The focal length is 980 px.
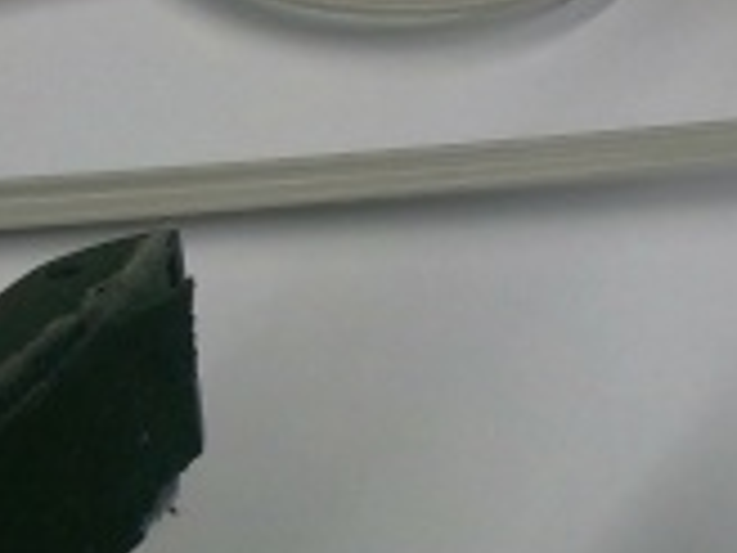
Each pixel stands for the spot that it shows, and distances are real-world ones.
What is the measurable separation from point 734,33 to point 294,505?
16.6 centimetres

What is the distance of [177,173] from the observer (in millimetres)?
223

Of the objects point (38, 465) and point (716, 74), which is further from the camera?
point (716, 74)

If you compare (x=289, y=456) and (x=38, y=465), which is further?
(x=289, y=456)

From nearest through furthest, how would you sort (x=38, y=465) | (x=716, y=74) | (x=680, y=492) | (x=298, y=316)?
1. (x=38, y=465)
2. (x=680, y=492)
3. (x=298, y=316)
4. (x=716, y=74)

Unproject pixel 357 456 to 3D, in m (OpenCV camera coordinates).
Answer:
(-0.001, 0.033, 0.185)

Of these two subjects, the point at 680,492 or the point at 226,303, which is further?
the point at 226,303

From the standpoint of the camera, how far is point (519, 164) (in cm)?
21.9

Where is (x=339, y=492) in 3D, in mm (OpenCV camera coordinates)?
(-4, 38, 182)

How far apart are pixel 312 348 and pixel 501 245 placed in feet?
0.149

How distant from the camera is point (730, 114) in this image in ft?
0.755

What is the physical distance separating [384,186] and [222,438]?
63 millimetres

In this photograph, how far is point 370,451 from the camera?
0.186m

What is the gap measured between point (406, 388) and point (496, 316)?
2.4 cm

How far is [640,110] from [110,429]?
7.09 inches

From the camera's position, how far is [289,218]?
0.716ft

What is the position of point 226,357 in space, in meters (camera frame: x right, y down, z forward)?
(-0.026, 0.015, 0.199)

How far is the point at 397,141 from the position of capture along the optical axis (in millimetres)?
229

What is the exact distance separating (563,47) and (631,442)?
0.366 ft

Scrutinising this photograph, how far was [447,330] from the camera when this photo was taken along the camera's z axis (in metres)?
0.199

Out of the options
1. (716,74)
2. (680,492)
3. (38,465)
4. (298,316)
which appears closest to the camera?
(38,465)

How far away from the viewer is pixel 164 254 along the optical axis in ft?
0.300

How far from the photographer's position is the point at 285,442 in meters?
0.188
